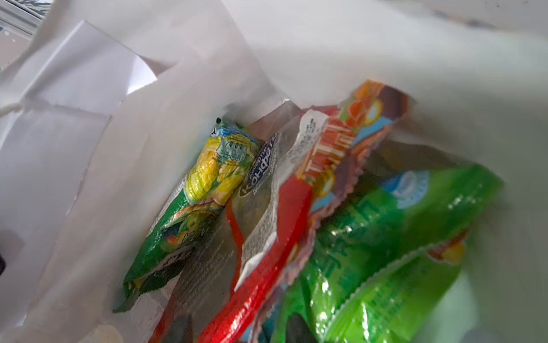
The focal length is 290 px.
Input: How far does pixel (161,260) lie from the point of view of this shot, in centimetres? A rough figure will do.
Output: About 22 cm.
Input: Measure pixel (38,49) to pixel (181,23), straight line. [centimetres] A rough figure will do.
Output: Around 5 cm, point to point.
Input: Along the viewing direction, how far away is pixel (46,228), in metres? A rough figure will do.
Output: Its depth is about 0.12 m.
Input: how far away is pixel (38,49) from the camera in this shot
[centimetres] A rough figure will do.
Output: Somewhere near 7 cm.
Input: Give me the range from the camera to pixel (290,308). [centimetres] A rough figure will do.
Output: I'd say 13 cm.
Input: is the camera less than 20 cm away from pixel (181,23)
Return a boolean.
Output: true
